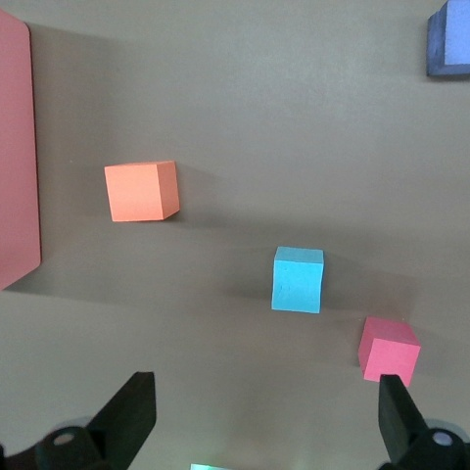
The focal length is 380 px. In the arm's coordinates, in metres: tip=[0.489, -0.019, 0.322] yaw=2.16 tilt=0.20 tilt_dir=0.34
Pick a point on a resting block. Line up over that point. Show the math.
Resting block: pixel (467, 31)
Where the gripper would land: (296, 215)
Offset right in the image ≈ 0.173 m
Offset up in the image ≈ 0.194 m
Image right, in the arm's axes = (cos(yaw), sin(yaw)) = (cos(2.16), sin(2.16)) = (-0.556, 0.831)
Image up, in the arm's axes = (-sin(yaw), cos(yaw)) = (-0.831, -0.556)
Move = offset right × image right + offset up × image up = 0.173 × (-0.556, 0.831) + 0.194 × (-0.831, -0.556) = (-0.257, 0.036) m
Target = tip + move = (0.489, -0.019) + (-0.257, 0.036) = (0.232, 0.017) m
Length of the move = √((-0.257)² + 0.036²) = 0.260 m
Already lined up (within 0.02 m)? 0.260 ≥ 0.02, so no
